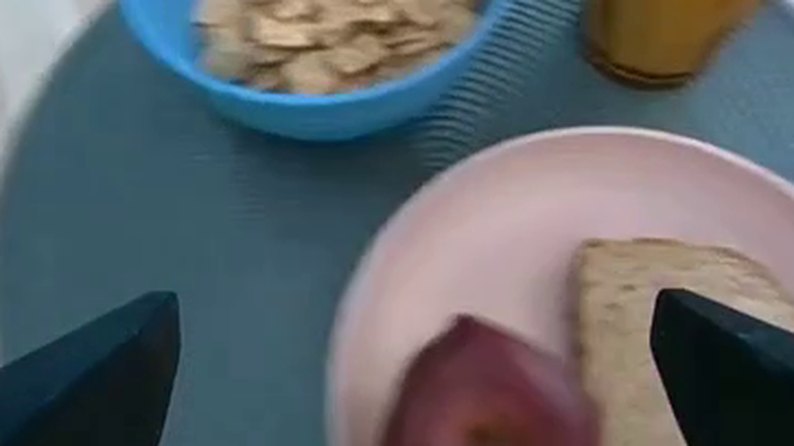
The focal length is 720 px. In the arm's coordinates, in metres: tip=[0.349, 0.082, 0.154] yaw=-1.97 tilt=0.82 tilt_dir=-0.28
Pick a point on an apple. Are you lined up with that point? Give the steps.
Apple: pixel (488, 442)
Going straight down, the gripper lands at: (451, 420)
Error right in the image ≈ 0.009 m
Error up in the image ≈ -0.006 m
Image right, in the arm's axes = (cos(yaw), sin(yaw)) = (cos(-1.97), sin(-1.97)) = (-0.389, -0.921)
Image up, in the arm's axes = (-sin(yaw), cos(yaw)) = (0.921, -0.389)
Move = error right * image right + error up * image up = 0.009 * (-0.389, -0.921) + (-0.006) * (0.921, -0.389) = (-0.009, -0.006) m
New position = tip + move = (0.349, 0.082) + (-0.009, -0.006) = (0.340, 0.076) m
Length of the move = sqrt((-0.009)^2 + (-0.006)^2) = 0.011 m
Lined up (within 0.02 m)? 0.011 < 0.02, so yes
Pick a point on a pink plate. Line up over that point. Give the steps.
Pink plate: pixel (469, 254)
Going straight down, the gripper lands at: (451, 420)
Error right in the image ≈ 0.009 m
Error up in the image ≈ 0.072 m
Image right, in the arm's axes = (cos(yaw), sin(yaw)) = (cos(-1.97), sin(-1.97)) = (-0.389, -0.921)
Image up, in the arm's axes = (-sin(yaw), cos(yaw)) = (0.921, -0.389)
Move = error right * image right + error up * image up = 0.009 * (-0.389, -0.921) + 0.072 * (0.921, -0.389) = (0.063, -0.036) m
New position = tip + move = (0.349, 0.082) + (0.063, -0.036) = (0.412, 0.046) m
Length of the move = sqrt(0.063^2 + (-0.036)^2) = 0.073 m
Lined up before the move (within 0.02 m)? 0.073 >= 0.02, so no
